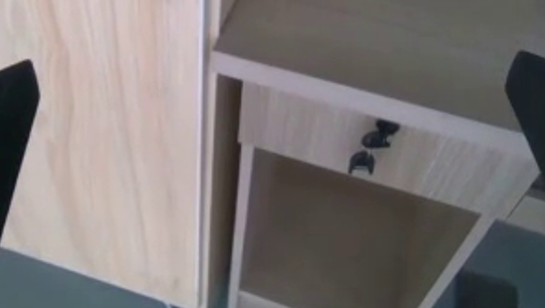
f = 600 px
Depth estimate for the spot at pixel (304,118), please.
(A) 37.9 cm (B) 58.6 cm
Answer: B
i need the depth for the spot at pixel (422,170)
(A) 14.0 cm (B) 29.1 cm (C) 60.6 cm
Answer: C
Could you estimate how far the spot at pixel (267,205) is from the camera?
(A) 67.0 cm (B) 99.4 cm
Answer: B
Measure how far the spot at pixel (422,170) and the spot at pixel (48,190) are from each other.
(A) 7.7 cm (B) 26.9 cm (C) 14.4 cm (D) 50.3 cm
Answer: D
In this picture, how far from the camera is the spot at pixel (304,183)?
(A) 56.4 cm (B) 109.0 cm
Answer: B
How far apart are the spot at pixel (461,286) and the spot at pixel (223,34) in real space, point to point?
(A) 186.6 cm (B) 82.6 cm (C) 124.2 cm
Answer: B
